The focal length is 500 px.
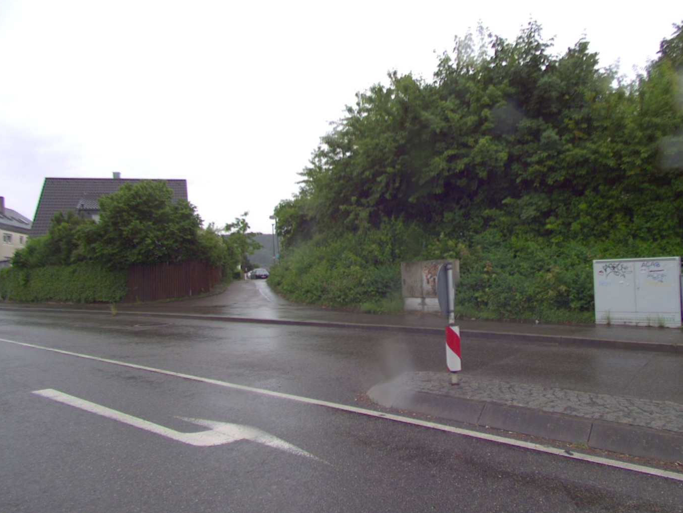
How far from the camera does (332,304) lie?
17563mm

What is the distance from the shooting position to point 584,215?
1466cm

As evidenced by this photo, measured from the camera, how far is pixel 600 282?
11.7 m

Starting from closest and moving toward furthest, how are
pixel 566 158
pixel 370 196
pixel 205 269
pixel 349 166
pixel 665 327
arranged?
pixel 665 327
pixel 566 158
pixel 370 196
pixel 349 166
pixel 205 269

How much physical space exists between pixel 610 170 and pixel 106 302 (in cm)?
2147

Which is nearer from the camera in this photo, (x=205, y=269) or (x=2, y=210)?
(x=205, y=269)

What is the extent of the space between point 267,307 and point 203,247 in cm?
689

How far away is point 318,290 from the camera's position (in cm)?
1866

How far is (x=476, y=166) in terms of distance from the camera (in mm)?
15590

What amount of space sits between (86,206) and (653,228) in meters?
36.8

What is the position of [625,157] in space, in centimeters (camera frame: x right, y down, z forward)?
(819, -278, 1395)

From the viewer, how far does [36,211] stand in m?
37.9

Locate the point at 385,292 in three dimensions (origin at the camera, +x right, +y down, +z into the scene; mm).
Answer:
(1429, 1132, 16079)

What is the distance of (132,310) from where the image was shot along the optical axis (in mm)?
20849

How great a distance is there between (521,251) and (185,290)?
1591 cm

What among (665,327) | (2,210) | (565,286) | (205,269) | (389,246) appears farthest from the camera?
(2,210)

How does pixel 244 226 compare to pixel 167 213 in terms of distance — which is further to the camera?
pixel 244 226

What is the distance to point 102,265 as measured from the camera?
78.3ft

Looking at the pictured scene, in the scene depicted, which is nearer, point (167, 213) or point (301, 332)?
point (301, 332)

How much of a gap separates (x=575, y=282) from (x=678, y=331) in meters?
2.51

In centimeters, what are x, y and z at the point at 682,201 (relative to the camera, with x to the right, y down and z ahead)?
(959, -151, 1346)

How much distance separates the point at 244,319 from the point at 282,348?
5820 millimetres

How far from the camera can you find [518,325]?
42.3ft
